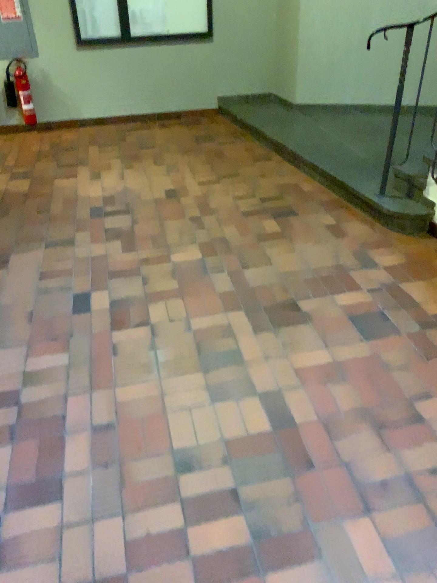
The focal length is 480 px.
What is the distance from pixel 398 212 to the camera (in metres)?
3.34

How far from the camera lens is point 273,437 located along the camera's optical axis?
6.16 feet

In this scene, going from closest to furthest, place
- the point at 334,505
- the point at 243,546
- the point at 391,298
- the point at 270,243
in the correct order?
the point at 243,546, the point at 334,505, the point at 391,298, the point at 270,243

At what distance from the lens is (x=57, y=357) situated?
2.29 metres

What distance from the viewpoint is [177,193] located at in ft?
12.7

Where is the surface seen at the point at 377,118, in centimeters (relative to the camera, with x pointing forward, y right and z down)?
(471, 156, -162)

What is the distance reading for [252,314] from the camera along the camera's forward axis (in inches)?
100

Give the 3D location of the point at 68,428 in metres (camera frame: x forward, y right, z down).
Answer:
(1.94, -0.60, 0.57)

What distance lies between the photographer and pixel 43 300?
8.84 feet

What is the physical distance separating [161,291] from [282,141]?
247 cm

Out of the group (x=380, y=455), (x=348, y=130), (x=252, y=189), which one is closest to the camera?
(x=380, y=455)

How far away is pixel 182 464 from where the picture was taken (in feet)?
5.86

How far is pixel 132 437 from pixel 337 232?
2.01 meters

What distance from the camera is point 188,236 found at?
327 centimetres

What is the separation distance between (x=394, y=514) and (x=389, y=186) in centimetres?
239

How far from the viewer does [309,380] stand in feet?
6.99

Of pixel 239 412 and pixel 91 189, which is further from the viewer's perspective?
pixel 91 189

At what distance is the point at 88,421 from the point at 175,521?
0.58 meters

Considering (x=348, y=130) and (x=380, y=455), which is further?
(x=348, y=130)

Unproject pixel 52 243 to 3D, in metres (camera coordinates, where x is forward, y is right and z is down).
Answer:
(3.24, -1.11, -0.28)

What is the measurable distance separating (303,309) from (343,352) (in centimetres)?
37

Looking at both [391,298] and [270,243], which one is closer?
[391,298]

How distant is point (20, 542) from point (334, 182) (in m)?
3.23
